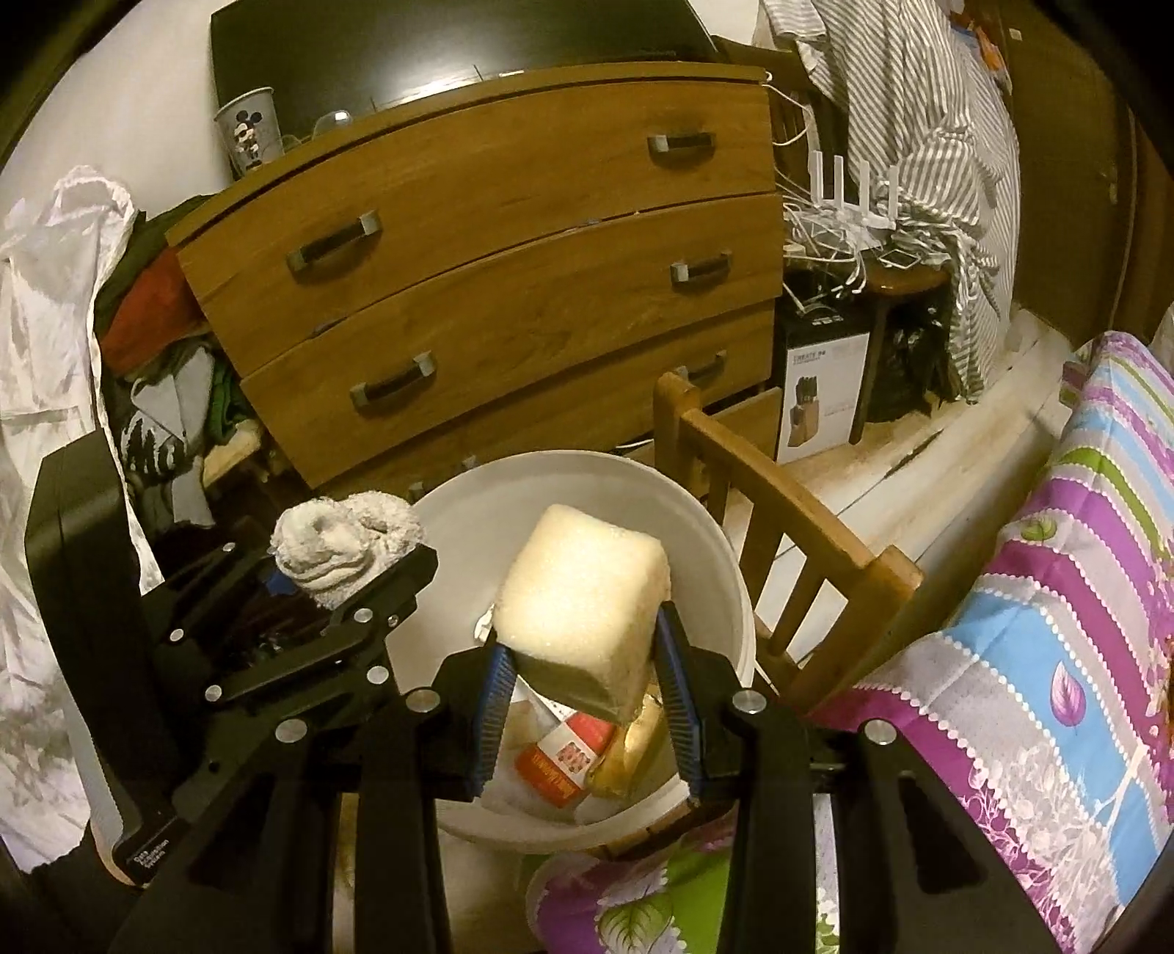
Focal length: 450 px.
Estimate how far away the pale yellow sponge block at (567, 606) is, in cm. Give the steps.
True size ≈ 3.9 cm
Edge pixels: (503, 583), (652, 636)
Apparent size = sqrt((652 - 503)^2 + (636 - 583)^2) = 158 px
Distance = focal length * true size / apparent size = 450 * 3.9 / 158 = 11.1 cm
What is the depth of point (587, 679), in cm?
9.8
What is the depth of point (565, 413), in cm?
63.8
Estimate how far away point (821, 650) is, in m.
0.274
